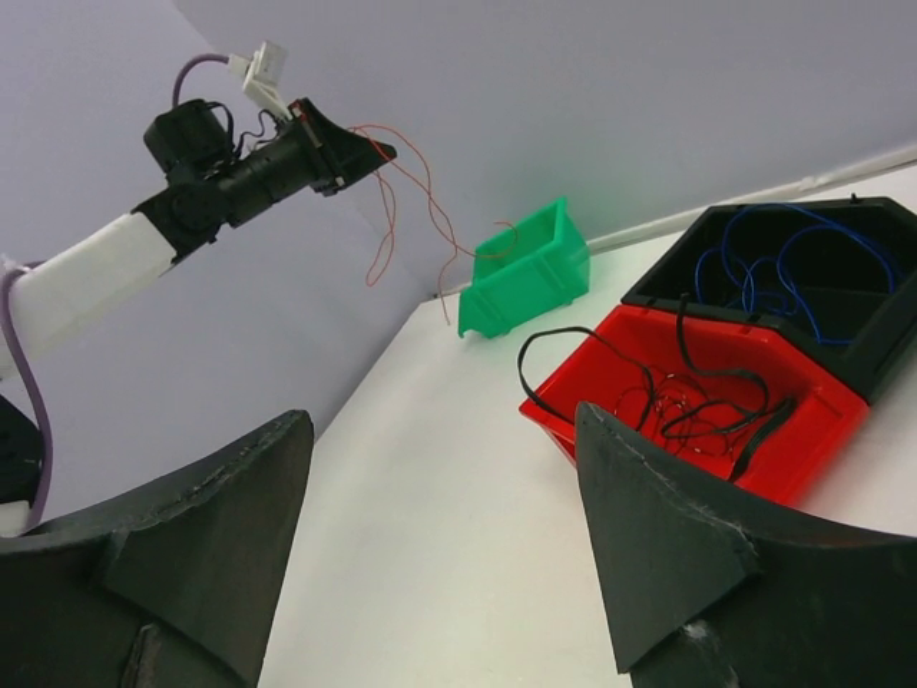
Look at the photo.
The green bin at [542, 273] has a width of 16.3 cm.
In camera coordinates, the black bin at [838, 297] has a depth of 40.9 cm.
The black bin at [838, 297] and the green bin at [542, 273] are 30.1 cm apart.
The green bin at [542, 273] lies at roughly 64.2 cm from the camera.
